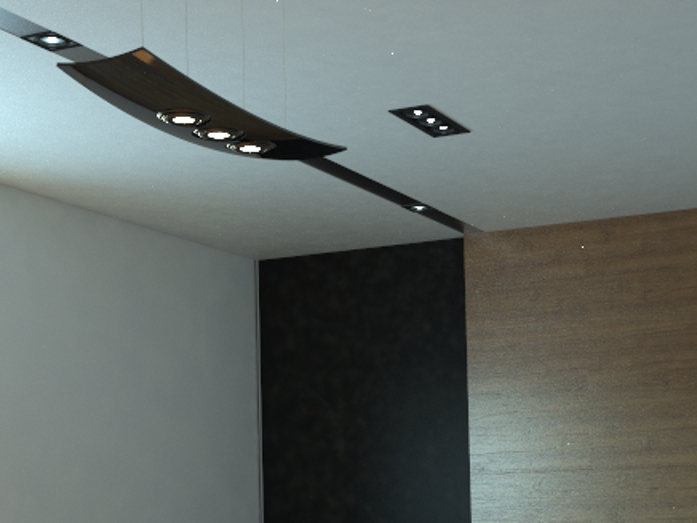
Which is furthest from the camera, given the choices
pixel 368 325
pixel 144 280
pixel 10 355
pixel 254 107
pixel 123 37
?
pixel 368 325

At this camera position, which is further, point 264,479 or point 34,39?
point 264,479

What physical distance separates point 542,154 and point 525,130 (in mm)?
609

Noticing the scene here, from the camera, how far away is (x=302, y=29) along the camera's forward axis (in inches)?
285

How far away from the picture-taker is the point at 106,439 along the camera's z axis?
1098 centimetres

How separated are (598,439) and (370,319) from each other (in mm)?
2410

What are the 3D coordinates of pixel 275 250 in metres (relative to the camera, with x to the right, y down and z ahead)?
(-0.64, -0.09, 12.75)

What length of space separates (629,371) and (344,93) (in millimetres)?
4174

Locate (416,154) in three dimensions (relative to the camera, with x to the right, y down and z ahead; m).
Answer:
(0.46, -0.70, 9.57)

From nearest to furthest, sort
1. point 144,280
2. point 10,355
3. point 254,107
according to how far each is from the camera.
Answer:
point 254,107
point 10,355
point 144,280

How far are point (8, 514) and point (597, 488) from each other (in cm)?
456

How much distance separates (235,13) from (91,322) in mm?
4527

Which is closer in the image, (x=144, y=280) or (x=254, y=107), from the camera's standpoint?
(x=254, y=107)

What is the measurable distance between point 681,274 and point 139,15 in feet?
18.5

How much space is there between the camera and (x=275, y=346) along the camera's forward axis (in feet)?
42.6

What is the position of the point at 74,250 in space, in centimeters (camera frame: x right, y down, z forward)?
(-204, -7, 1094)

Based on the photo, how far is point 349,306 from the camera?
1268 centimetres

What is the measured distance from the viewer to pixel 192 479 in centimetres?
1192

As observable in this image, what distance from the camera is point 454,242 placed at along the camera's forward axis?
484 inches

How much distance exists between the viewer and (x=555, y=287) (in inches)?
460

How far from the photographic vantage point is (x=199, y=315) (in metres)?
12.3

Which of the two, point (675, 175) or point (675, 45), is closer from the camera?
point (675, 45)

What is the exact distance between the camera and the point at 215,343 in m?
12.5
